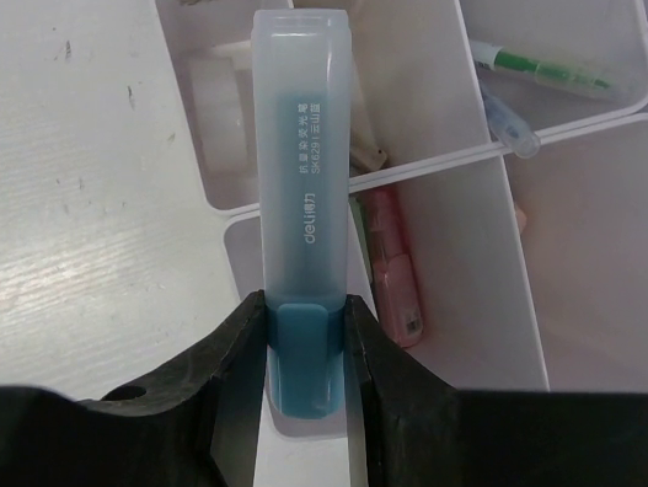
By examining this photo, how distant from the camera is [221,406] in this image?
0.257ft

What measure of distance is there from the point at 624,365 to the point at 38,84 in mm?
290

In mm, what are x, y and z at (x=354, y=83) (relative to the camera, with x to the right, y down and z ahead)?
(17, -88, 266)

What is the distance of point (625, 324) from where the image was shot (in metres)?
0.179

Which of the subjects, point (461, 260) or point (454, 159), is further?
point (461, 260)

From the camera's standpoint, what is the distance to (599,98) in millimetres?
159

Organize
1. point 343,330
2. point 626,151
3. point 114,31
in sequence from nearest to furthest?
point 343,330
point 626,151
point 114,31

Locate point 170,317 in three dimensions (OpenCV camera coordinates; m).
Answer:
(-0.081, 0.039, 0.252)

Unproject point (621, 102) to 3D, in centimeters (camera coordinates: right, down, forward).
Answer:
(9.6, -4.5, 15.4)

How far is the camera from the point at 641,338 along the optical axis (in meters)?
0.173

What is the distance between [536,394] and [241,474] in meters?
0.079

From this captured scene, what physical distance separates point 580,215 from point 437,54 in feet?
0.280

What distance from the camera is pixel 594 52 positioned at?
0.161 meters

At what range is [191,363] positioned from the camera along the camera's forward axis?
9.1 cm

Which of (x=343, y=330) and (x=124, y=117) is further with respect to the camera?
(x=124, y=117)

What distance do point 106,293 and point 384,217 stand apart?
0.149 meters

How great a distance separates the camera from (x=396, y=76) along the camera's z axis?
0.705 ft

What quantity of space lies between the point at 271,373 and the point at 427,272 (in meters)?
0.130

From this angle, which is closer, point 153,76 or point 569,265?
point 569,265

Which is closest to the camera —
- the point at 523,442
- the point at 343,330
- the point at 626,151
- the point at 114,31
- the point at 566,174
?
the point at 523,442

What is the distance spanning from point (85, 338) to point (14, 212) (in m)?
0.072

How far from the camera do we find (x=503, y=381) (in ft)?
0.623

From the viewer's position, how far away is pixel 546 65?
17.4 cm
